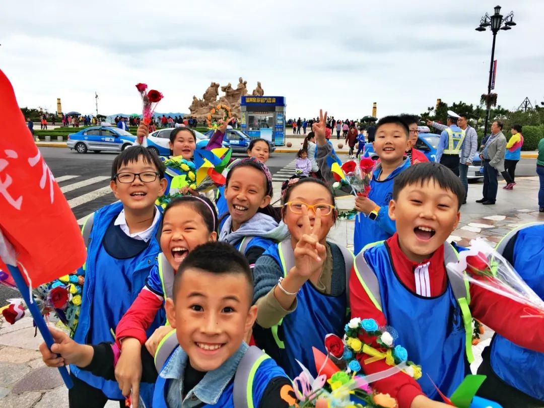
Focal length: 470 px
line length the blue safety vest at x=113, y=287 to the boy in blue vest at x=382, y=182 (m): 1.156
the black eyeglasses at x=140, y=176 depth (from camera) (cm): 153.5
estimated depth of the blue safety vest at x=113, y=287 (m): 1.432
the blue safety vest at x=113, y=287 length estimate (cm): 58.5
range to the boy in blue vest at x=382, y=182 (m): 1.998
